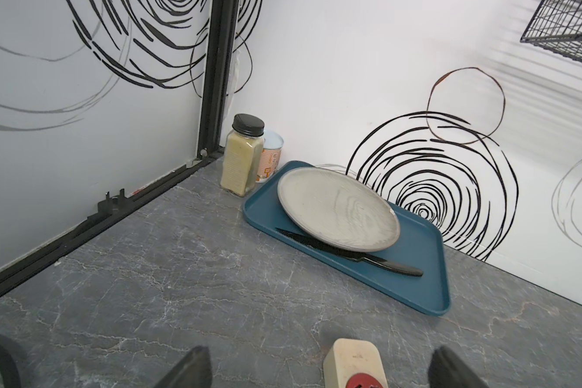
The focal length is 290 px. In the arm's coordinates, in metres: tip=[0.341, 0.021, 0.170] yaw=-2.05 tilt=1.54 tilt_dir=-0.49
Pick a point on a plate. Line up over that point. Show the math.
Plate: pixel (331, 206)
Where the gripper would land: below the image
Gap right in the image ≈ 0.069 m
Gap up in the image ≈ 0.347 m
Image right, in the arm's axes = (cos(yaw), sin(yaw)) = (cos(-2.05), sin(-2.05)) = (-0.461, -0.887)
Image up, in the arm's axes = (-sin(yaw), cos(yaw)) = (0.887, -0.461)
Move = gap right * image right + gap up * image up = 0.069 * (-0.461, -0.887) + 0.347 * (0.887, -0.461) = (0.276, -0.221) m
Target = tip + move = (0.341, 0.021) + (0.276, -0.221) = (0.617, -0.200) m
Distance to move = sqrt(0.276^2 + (-0.221)^2) = 0.354 m
Already lined up (within 0.02 m)? 0.354 >= 0.02, so no
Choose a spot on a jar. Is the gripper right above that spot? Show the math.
Jar: pixel (244, 139)
Where the gripper would land: below the image
Gap right in the image ≈ -0.085 m
Gap up in the image ≈ 0.321 m
Image right, in the arm's axes = (cos(yaw), sin(yaw)) = (cos(-2.05), sin(-2.05)) = (-0.461, -0.887)
Image up, in the arm's axes = (-sin(yaw), cos(yaw)) = (0.887, -0.461)
Move = gap right * image right + gap up * image up = -0.085 * (-0.461, -0.887) + 0.321 * (0.887, -0.461) = (0.324, -0.073) m
Target = tip + move = (0.341, 0.021) + (0.324, -0.073) = (0.665, -0.052) m
Distance to move = sqrt(0.324^2 + (-0.073)^2) = 0.332 m
Lined up (within 0.02 m)? 0.332 >= 0.02, so no
